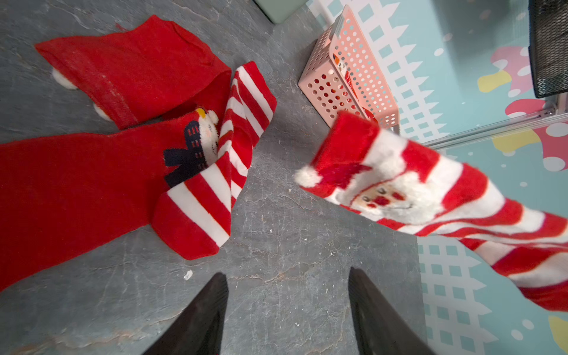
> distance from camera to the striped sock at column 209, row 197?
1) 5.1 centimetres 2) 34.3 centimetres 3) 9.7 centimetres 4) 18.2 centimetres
4
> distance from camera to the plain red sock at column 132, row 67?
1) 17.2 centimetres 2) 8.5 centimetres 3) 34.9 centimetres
1
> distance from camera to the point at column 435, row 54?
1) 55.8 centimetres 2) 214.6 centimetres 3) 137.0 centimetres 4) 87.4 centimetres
1
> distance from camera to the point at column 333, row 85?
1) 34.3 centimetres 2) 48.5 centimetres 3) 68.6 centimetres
1
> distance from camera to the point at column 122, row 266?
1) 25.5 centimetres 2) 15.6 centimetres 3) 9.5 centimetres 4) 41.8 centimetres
2
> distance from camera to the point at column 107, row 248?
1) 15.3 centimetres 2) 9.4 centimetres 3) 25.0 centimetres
1
